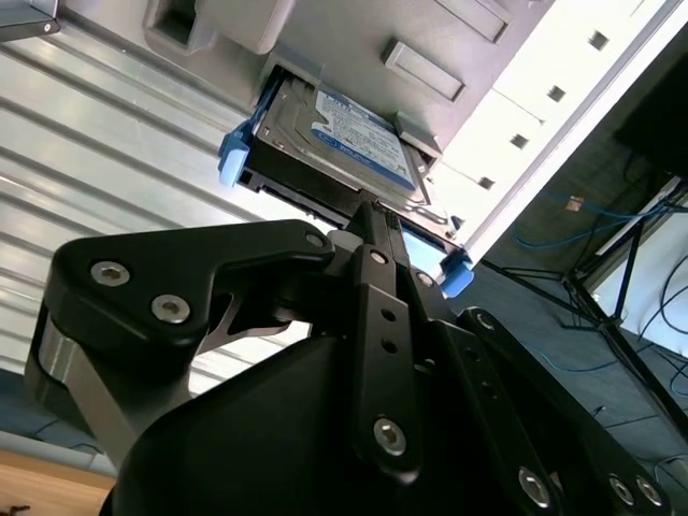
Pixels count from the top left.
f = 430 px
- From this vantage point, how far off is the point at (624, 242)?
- 1.172 m from the camera.
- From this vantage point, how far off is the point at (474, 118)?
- 0.311 m from the camera.
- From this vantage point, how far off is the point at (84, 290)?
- 0.070 m from the camera.
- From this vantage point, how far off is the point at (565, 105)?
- 0.307 m from the camera.
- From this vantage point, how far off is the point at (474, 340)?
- 0.098 m from the camera.
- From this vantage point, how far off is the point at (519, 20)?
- 0.267 m from the camera.
